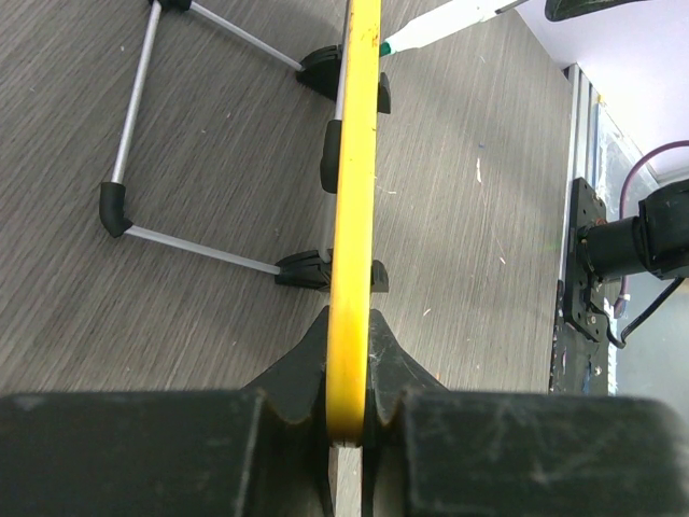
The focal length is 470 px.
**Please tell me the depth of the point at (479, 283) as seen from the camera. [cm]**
Around 40.5 cm.

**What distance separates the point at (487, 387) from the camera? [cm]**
The depth is 38.0 cm.

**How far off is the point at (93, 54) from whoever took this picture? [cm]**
I'd say 24.0 cm.

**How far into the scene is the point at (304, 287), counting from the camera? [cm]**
It's roughly 28.6 cm from the lens.

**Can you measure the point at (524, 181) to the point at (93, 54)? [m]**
Roughly 0.415 m in a straight line.

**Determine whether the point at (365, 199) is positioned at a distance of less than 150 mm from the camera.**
Yes

